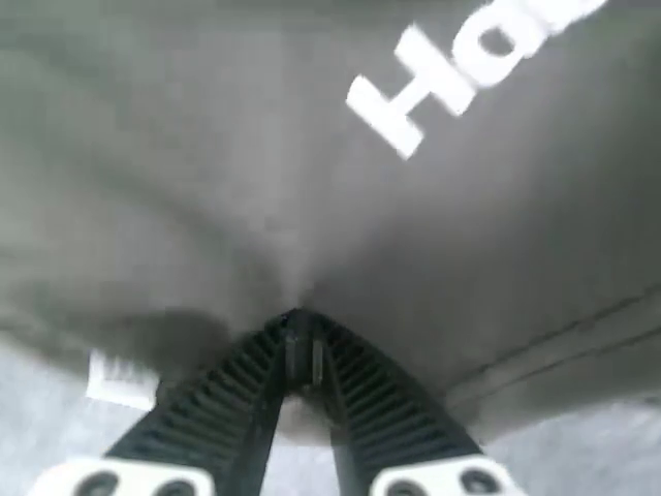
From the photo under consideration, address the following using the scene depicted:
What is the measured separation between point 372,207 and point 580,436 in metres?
0.117

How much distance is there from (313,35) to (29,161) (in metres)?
0.083

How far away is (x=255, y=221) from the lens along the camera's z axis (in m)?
0.129

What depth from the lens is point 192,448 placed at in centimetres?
8.1

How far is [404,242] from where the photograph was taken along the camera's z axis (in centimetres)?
12.7

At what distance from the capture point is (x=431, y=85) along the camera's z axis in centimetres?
10.6

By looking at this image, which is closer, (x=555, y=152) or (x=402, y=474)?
(x=402, y=474)

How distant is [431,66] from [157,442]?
0.093m

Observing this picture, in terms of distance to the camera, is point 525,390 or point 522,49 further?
point 525,390

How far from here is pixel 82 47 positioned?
10.7cm

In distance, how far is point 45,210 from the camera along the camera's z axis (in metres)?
0.129

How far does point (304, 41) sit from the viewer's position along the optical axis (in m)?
0.103

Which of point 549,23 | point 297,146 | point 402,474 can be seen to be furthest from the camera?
point 297,146

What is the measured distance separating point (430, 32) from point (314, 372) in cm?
8.7

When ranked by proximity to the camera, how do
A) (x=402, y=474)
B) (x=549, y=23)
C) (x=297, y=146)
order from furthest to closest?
(x=297, y=146)
(x=549, y=23)
(x=402, y=474)

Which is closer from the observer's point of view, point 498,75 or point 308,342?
point 498,75

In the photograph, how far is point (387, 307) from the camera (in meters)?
0.136

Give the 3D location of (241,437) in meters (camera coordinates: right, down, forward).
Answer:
(-0.018, 0.034, 0.085)

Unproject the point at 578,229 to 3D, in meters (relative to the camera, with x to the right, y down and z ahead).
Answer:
(0.061, -0.005, 0.120)

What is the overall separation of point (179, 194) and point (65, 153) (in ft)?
0.099

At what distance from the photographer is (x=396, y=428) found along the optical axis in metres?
0.088

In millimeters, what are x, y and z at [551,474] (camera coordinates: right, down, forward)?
(80, 86, 178)

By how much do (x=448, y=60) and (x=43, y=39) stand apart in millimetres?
92
